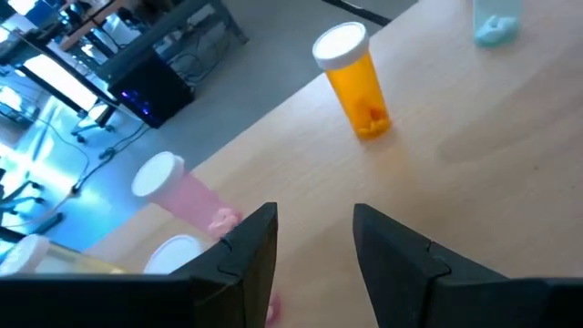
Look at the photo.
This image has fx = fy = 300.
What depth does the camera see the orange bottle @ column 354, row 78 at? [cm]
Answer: It's 14.6 centimeters away.
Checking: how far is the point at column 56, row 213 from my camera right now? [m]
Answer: 2.521 meters, roughly.
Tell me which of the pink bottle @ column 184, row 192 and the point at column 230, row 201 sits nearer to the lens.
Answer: The pink bottle @ column 184, row 192 is in front.
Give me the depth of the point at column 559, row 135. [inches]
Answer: Close to 5.0 inches.
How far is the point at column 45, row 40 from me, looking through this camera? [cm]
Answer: The point at column 45, row 40 sits about 251.2 centimeters away.
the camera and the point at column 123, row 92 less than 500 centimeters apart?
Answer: yes
